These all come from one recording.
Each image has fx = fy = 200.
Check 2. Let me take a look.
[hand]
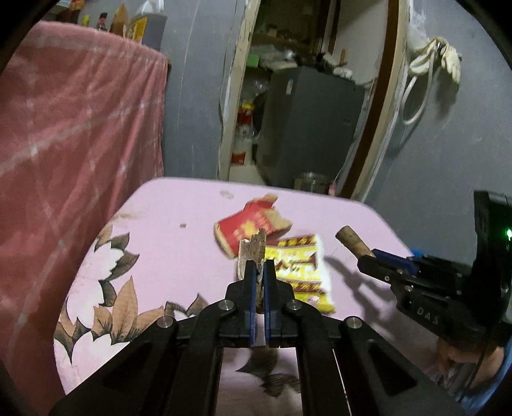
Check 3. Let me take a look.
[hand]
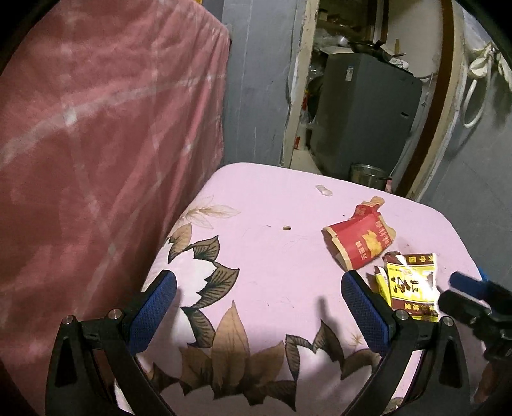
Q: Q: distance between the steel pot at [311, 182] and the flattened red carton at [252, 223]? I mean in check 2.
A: 89.0 cm
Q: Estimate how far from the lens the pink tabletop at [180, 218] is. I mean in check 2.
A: 23.2 cm
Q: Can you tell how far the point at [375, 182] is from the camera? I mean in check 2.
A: 89.1 cm
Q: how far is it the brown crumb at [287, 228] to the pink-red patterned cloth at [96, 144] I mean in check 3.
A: 17.6 cm
